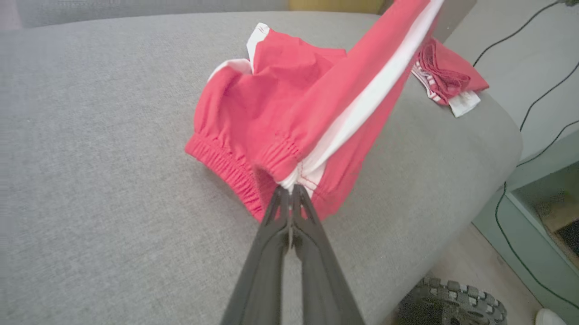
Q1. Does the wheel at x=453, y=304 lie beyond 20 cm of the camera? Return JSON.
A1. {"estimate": true}

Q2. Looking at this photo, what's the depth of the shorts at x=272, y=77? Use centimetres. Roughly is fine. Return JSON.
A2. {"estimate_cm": 25}

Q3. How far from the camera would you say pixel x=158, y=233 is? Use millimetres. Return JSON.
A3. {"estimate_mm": 168}

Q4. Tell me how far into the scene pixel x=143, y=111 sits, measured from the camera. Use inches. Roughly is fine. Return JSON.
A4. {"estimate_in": 8}

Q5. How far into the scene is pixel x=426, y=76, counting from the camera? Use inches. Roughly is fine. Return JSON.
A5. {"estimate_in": 16}

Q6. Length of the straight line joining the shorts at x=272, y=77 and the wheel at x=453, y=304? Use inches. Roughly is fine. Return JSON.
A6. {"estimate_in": 21}

